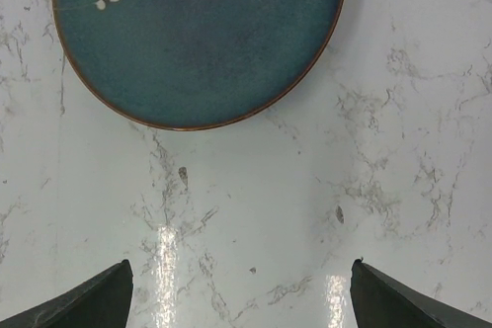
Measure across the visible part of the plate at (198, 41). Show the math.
True span ≈ 18.4 cm
Edges: (66, 55), (319, 55)
Apparent span = 319 − 66 = 253 px
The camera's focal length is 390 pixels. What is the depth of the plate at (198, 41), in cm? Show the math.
Distance = focal length × true span / apparent span = 390 × 18.4 / 253 = 28.4 cm
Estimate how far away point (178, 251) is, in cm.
31.7
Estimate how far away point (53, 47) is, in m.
0.328
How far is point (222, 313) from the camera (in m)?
0.313
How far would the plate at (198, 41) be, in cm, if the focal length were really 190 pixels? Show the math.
Distance = focal length × true span / apparent span = 190 × 18.4 / 253 = 13.8 cm
